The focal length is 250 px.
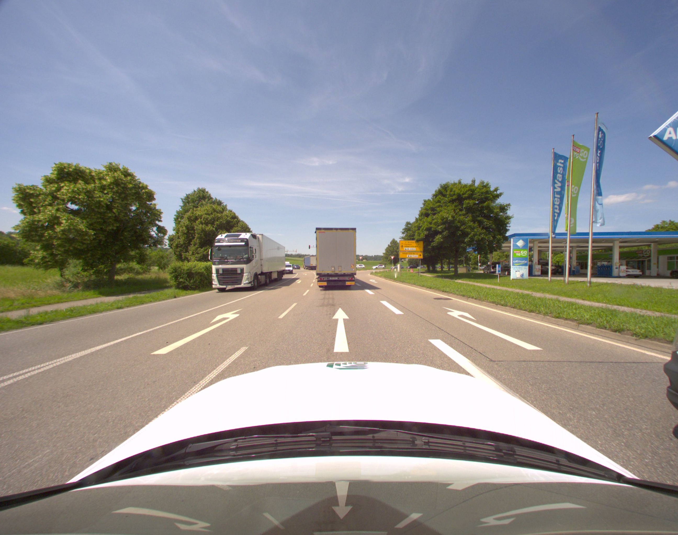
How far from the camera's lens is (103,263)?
56.4 feet

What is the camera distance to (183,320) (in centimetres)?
754

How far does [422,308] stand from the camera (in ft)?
29.8

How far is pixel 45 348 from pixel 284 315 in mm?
5004

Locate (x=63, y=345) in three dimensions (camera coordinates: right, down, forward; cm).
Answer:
(-574, 160, 519)

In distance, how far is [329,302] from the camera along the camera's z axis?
10.7 m

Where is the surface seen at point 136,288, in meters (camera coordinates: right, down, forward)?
(-14.57, 1.59, 17.87)

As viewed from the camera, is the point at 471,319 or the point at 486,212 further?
the point at 486,212

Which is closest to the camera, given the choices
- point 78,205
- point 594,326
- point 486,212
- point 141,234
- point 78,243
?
point 594,326

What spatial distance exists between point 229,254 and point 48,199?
1010cm

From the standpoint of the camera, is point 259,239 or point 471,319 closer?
point 471,319

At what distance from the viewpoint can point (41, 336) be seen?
590 cm

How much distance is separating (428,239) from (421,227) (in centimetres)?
329

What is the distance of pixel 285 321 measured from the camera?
22.9 ft

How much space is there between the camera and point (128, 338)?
5.60 metres

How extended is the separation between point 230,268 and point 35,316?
28.5ft

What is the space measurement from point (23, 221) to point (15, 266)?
2530 cm

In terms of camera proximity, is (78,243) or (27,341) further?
(78,243)

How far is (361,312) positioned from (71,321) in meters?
8.90

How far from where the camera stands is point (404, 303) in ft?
34.2

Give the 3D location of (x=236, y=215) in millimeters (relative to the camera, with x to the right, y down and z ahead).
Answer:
(-16098, -7542, 38244)

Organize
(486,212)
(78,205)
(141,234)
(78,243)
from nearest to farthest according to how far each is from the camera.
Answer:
(78,243)
(78,205)
(141,234)
(486,212)

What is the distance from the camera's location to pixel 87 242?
15.0m
